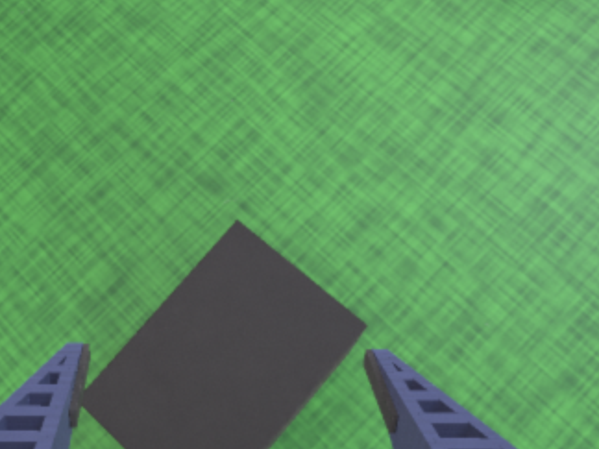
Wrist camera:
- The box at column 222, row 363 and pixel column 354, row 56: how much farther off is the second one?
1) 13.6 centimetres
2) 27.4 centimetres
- 1
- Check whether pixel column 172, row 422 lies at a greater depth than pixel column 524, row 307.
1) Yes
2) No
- 2
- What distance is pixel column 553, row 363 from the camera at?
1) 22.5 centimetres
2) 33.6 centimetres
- 2
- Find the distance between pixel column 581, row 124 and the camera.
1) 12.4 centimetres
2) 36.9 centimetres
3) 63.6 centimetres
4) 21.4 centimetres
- 2
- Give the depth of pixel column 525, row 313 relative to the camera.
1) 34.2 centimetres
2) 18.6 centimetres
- 1
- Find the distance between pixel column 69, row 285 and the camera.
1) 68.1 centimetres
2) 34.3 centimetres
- 2
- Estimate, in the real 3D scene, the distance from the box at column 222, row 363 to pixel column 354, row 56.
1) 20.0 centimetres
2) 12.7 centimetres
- 1
